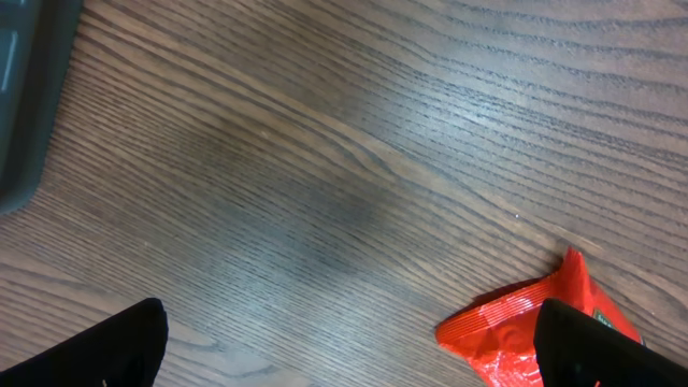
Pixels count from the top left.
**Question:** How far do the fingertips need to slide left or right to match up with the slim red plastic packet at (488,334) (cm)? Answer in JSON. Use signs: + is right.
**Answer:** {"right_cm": 9.0}

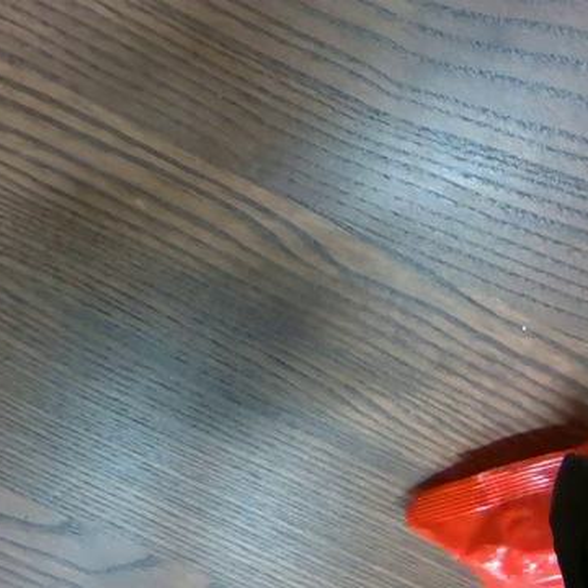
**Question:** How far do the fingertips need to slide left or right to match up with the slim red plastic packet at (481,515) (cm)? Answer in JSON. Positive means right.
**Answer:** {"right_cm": 9.0}

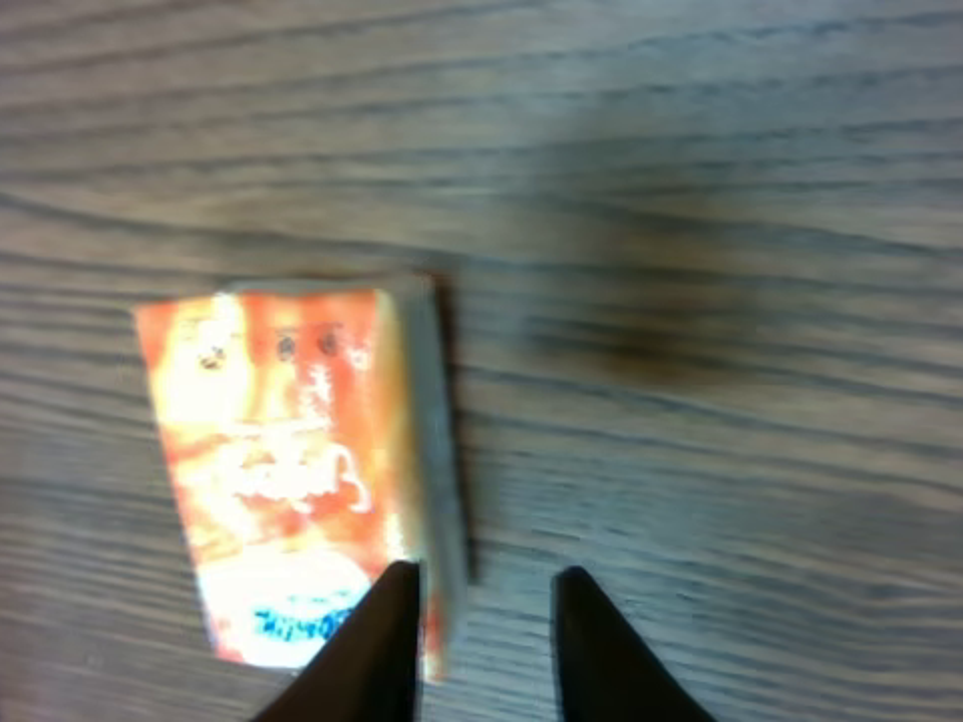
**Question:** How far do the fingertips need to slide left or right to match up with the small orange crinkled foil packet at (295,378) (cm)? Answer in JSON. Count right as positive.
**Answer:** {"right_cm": -3.4}

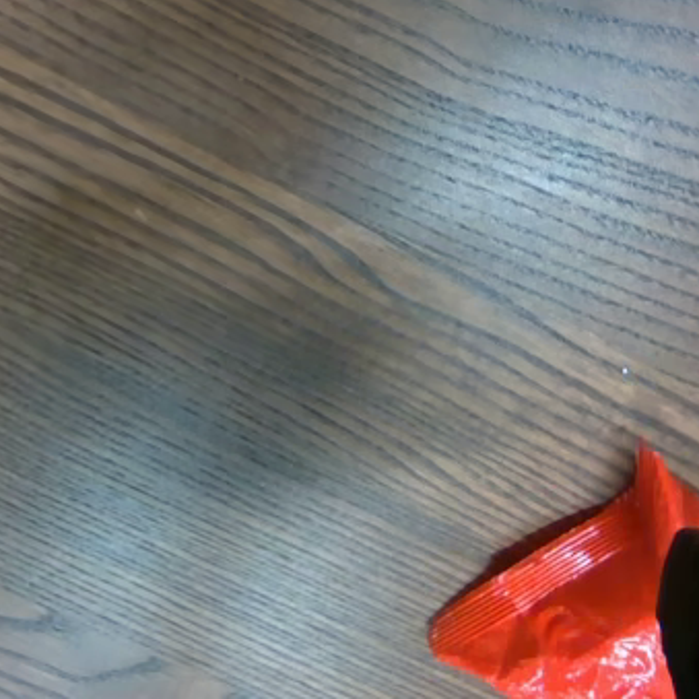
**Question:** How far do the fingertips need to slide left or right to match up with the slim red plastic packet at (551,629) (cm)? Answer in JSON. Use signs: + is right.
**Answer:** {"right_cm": 8.4}

